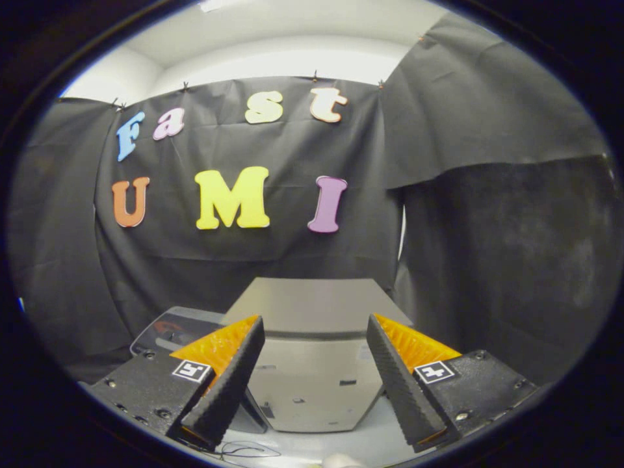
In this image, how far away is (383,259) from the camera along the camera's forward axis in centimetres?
91.0

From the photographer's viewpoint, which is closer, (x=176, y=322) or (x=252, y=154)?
(x=176, y=322)

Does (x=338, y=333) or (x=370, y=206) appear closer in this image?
(x=338, y=333)

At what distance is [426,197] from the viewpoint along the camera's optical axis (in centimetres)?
71.7

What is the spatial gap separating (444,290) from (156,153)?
1.52m

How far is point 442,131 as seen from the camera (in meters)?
0.43

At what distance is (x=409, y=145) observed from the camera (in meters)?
0.65

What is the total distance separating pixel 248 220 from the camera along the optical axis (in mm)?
914

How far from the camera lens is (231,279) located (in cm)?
94.0

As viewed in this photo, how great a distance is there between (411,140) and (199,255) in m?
1.08

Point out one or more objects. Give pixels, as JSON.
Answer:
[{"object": "white table", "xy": [366, 442]}]

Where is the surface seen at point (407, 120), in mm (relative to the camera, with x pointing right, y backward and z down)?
(363, -629, -506)

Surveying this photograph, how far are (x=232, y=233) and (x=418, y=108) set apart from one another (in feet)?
3.17

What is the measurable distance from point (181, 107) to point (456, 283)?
1602mm

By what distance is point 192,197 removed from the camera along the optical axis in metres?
0.87

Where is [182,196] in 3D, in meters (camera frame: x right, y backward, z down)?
(-0.631, -0.865, -0.209)

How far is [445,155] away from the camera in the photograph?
1.446 feet

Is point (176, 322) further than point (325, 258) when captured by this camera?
No
